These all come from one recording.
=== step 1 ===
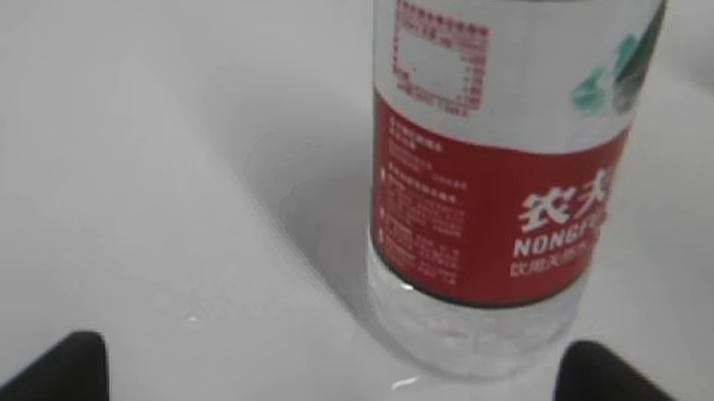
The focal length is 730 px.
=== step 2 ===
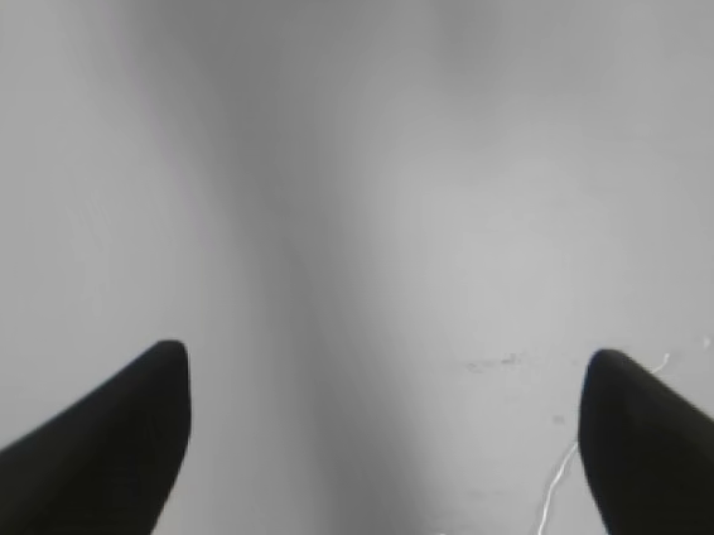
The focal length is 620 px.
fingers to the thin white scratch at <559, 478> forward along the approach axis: 0.10 meters
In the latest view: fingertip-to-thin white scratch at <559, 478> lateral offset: 0.07 meters to the right
